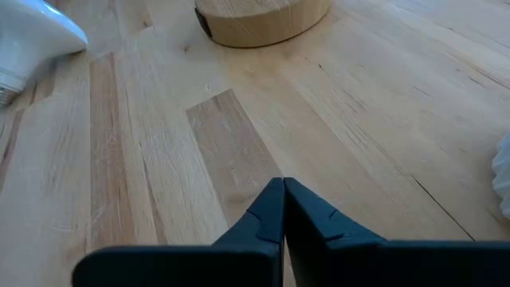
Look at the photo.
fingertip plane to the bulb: 0.211 m
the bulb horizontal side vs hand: Left
